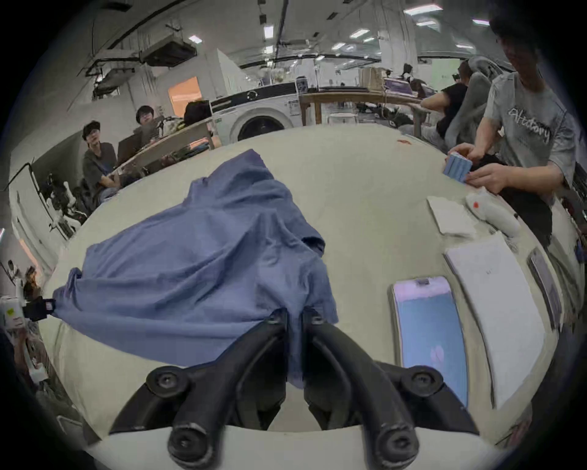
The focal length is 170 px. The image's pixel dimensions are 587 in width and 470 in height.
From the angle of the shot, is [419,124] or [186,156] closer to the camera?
[419,124]

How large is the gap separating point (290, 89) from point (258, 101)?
21.9 centimetres

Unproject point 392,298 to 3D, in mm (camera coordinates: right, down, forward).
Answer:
(92, 59, 138)

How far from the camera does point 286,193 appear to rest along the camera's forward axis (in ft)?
0.847

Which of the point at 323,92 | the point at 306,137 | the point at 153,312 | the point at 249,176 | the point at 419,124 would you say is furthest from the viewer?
the point at 323,92

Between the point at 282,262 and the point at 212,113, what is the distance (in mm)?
1230

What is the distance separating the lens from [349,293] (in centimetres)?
15.6

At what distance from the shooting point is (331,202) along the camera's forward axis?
0.265 metres

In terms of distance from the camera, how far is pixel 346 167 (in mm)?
352

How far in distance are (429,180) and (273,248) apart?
1.135 feet

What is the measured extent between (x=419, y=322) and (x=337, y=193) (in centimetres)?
22.5

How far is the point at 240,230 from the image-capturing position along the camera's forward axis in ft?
0.626

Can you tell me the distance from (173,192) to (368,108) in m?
6.343

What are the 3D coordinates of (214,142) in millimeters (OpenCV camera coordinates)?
(-614, -720, 1138)

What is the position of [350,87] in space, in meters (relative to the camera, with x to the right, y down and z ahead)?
(0.401, -1.028, 0.884)

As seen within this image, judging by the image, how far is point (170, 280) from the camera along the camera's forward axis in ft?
0.521

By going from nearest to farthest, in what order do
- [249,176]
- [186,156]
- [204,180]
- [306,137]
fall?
[249,176] < [204,180] < [306,137] < [186,156]

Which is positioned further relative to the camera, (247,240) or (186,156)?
(186,156)

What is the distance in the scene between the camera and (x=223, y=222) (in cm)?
21.0

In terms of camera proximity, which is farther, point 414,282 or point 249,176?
point 249,176

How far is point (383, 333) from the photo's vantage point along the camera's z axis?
0.122 m

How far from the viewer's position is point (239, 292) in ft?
0.476
